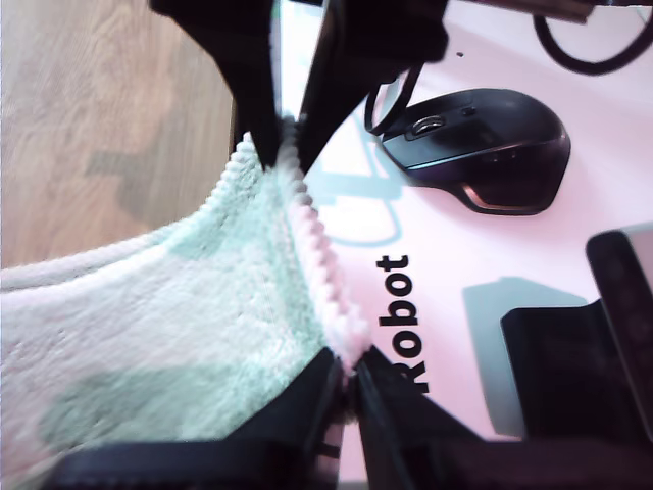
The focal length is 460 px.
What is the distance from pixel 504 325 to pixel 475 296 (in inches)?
0.89

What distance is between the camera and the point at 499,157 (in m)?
0.297

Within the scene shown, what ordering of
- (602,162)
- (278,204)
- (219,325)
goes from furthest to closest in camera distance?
(602,162) > (219,325) > (278,204)

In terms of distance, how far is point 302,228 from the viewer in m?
0.145

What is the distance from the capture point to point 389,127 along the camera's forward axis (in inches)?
12.83

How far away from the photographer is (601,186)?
0.333 m

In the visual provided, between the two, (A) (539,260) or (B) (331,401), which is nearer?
(B) (331,401)

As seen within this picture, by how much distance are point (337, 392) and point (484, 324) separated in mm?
181

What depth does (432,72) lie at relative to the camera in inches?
14.56

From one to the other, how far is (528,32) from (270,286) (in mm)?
369

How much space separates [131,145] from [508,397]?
269 mm

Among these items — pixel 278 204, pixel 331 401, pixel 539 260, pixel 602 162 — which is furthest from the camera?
pixel 602 162

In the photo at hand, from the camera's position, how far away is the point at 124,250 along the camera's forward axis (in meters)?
0.226

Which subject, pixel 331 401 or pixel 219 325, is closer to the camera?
pixel 331 401

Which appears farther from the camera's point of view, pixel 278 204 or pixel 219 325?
pixel 219 325

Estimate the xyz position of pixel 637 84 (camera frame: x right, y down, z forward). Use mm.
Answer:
(261, -143, 397)

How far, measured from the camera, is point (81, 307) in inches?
8.21

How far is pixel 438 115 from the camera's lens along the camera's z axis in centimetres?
31.6

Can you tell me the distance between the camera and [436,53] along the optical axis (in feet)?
0.421

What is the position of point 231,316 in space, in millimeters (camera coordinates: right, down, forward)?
(-43, 28, 192)

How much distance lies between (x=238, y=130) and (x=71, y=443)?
0.684ft

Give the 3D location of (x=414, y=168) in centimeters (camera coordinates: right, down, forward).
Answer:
(5.3, -5.4, 30.4)

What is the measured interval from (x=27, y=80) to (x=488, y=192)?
0.316m
